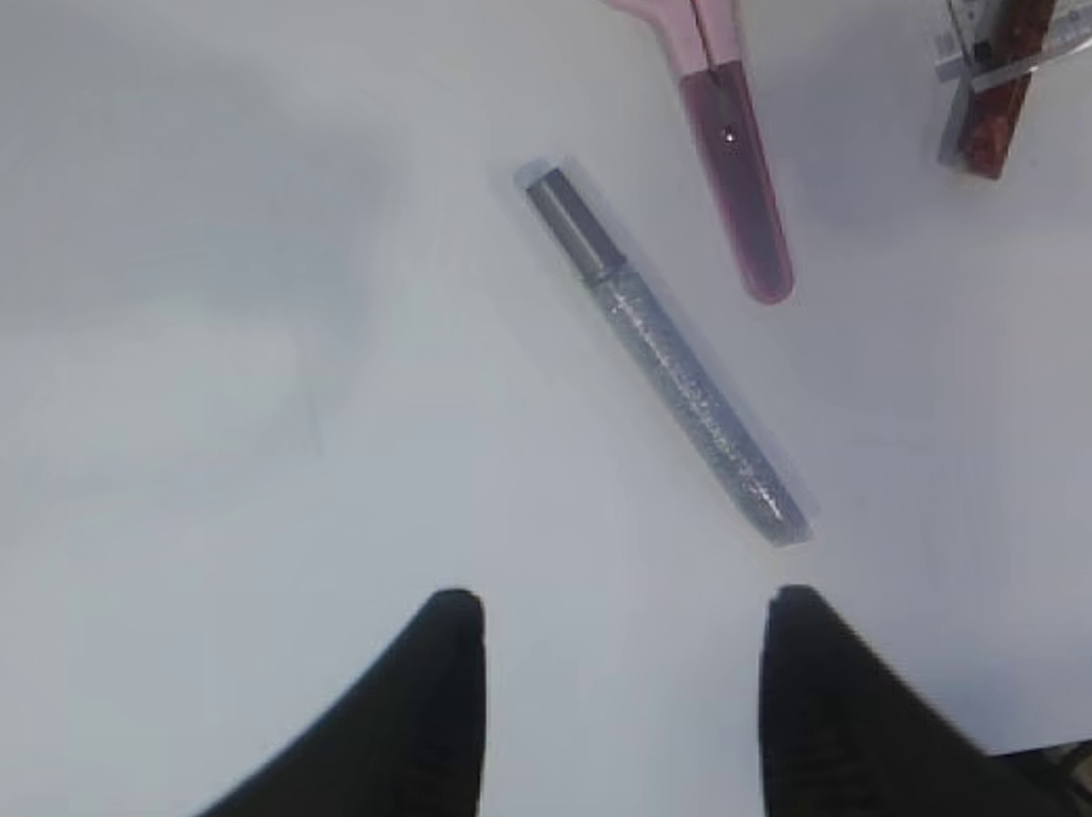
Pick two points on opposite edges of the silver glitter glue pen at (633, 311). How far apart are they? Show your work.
Physical span: about 12.9 cm
Edge pixels: (541, 179), (794, 543)
Span in pixels = sqrt((794 - 541)^2 + (543 - 179)^2) = 443 px
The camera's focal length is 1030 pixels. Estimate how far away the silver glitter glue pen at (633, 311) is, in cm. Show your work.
Depth = focal length * physical span / span in pixels = 1030 * 12.9 / 443 = 30.0 cm
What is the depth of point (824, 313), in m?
0.309
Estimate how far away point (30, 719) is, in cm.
28.4
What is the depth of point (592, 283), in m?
0.288
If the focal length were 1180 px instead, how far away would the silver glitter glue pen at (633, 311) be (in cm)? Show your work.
Depth = focal length * physical span / span in pixels = 1180 * 12.9 / 443 = 34.4 cm
